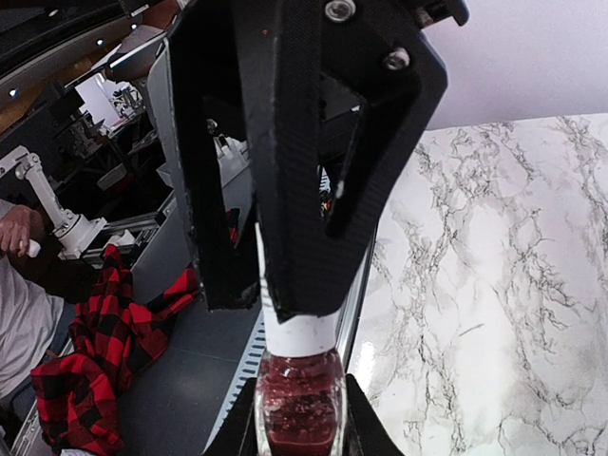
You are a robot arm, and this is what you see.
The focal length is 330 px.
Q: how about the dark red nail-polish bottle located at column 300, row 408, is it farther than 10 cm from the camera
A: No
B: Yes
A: A: No
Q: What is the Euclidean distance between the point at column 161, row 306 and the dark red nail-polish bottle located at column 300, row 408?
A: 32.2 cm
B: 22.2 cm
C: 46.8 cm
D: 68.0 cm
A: C: 46.8 cm
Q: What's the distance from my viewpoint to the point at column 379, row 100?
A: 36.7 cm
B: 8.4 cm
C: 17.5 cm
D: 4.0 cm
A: B: 8.4 cm
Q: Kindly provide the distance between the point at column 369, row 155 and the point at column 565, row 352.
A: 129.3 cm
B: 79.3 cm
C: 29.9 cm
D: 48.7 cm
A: C: 29.9 cm
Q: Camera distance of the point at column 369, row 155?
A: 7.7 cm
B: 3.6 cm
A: A: 7.7 cm
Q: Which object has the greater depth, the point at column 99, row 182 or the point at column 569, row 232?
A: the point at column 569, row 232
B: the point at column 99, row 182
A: B: the point at column 99, row 182
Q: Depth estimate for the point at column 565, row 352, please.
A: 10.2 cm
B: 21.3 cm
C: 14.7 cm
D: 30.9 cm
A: B: 21.3 cm
